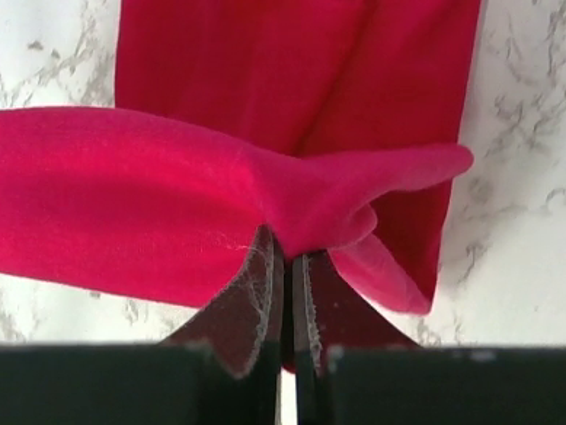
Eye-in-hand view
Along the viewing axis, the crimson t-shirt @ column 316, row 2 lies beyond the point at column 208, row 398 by 25.0 centimeters.
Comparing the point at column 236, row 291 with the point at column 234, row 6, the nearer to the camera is the point at column 236, row 291.
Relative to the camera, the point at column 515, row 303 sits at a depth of 28.3 centimeters.
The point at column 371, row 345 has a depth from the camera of 7.8 centimeters.
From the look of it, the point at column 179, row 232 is 17.5 centimeters from the camera.
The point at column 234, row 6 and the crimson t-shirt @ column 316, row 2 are 4.8 centimeters apart.
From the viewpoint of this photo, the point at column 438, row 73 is 27.0 centimeters away.
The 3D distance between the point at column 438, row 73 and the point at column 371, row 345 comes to 22.0 centimeters.
